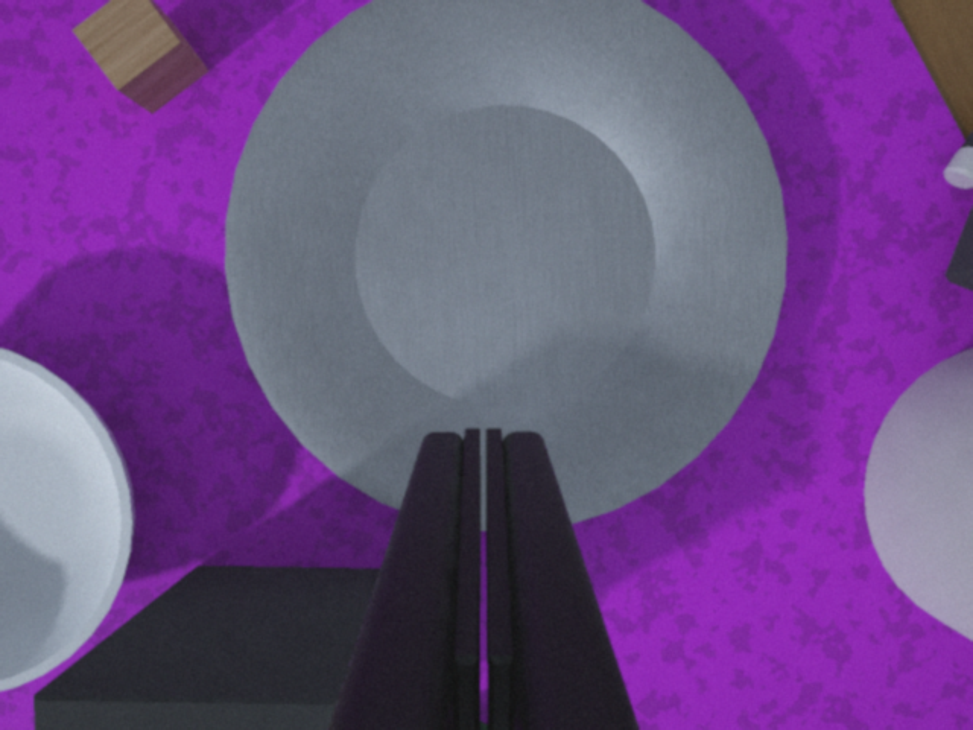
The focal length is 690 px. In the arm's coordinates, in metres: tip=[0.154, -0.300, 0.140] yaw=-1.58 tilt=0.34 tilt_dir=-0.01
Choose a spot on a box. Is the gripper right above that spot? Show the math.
Box: pixel (221, 654)
Spot straight below the gripper: (483, 403)
Error right in the picture ≈ -0.061 m
Error up in the picture ≈ -0.052 m
Picture right, in the arm's axes = (cos(yaw), sin(yaw)) = (cos(-1.58), sin(-1.58)) = (-0.009, -1.000)
Picture up, in the arm's axes = (-sin(yaw), cos(yaw)) = (1.000, -0.009)
Move = error right × picture right + error up × picture up = -0.061 × (-0.009, -1.000) + (-0.052) × (1.000, -0.009) = (-0.051, 0.061) m
Target = tip + move = (0.154, -0.300) + (-0.051, 0.061) = (0.103, -0.239) m
Distance to move = √((-0.051)² + 0.061²) = 0.080 m
Lined up (within 0.02 m)? 0.080 ≥ 0.02, so no
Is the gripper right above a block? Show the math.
Block: pixel (140, 52)
Spot straight below the gripper: (483, 403)
Error right in the picture ≈ -0.095 m
Error up in the picture ≈ 0.101 m
Picture right, in the arm's axes = (cos(yaw), sin(yaw)) = (cos(-1.58), sin(-1.58)) = (-0.009, -1.000)
Picture up, in the arm's axes = (-sin(yaw), cos(yaw)) = (1.000, -0.009)
Move = error right × picture right + error up × picture up = -0.095 × (-0.009, -1.000) + 0.101 × (1.000, -0.009) = (0.102, 0.094) m
Target = tip + move = (0.154, -0.300) + (0.102, 0.094) = (0.256, -0.206) m
Distance to move = √(0.102² + 0.094²) = 0.139 m
Lined up (within 0.02 m)? 0.139 ≥ 0.02, so no
